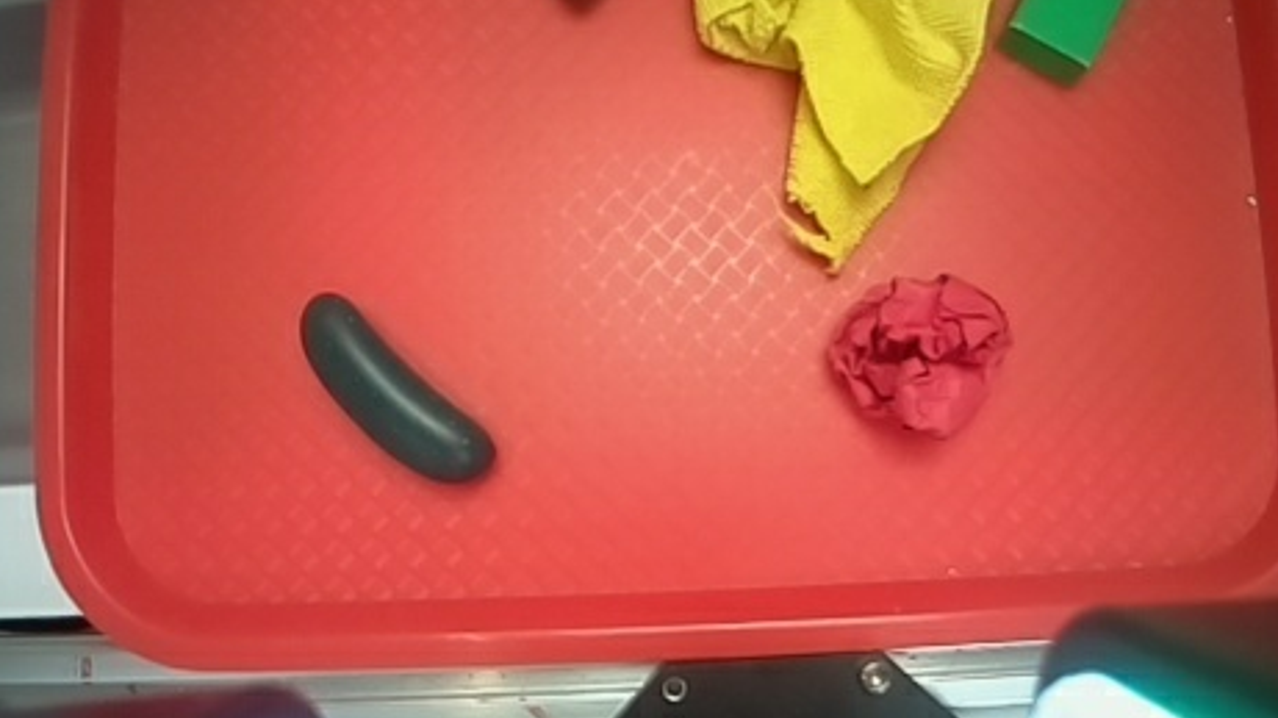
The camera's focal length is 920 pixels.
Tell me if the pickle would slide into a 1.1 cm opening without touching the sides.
no

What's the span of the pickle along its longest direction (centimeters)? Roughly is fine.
7 cm

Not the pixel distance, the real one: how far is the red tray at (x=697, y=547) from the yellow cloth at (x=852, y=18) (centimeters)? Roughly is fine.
17 cm

